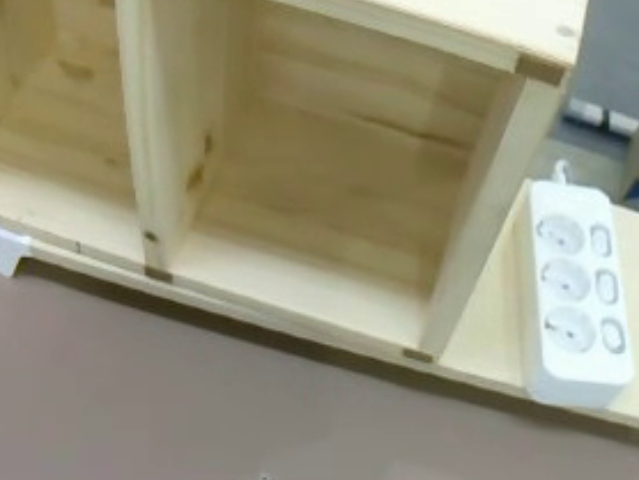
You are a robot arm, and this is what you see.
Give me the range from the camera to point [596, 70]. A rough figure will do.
235 cm
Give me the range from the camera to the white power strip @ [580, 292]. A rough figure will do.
57 cm
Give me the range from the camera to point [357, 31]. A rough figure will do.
59 cm
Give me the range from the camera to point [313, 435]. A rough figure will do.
59 cm
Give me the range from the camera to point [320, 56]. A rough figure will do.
62 cm
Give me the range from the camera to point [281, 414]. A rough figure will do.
59 cm
